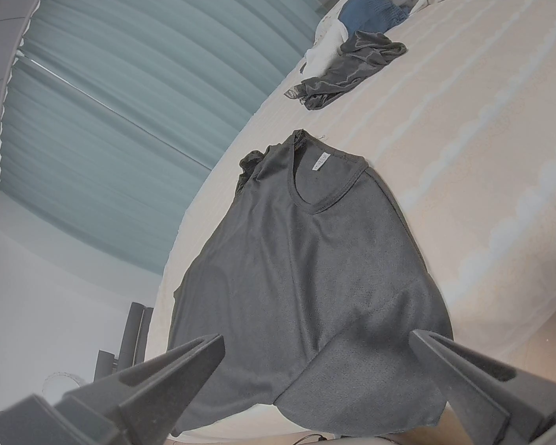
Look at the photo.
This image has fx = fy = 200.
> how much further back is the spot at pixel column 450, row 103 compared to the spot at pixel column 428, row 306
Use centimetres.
5 cm
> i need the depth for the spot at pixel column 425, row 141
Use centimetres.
16 cm
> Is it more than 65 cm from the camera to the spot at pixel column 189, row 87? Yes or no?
Yes
